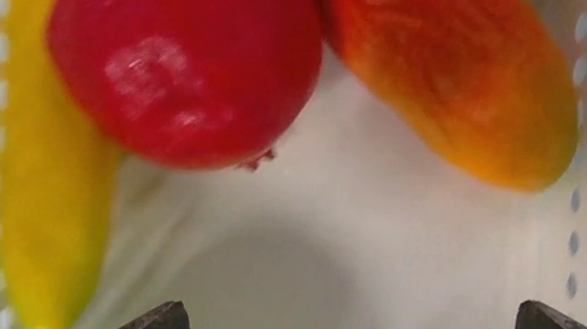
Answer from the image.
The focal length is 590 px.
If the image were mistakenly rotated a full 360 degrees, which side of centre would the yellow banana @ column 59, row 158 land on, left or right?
Left.

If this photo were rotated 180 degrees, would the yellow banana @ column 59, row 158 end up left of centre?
No.

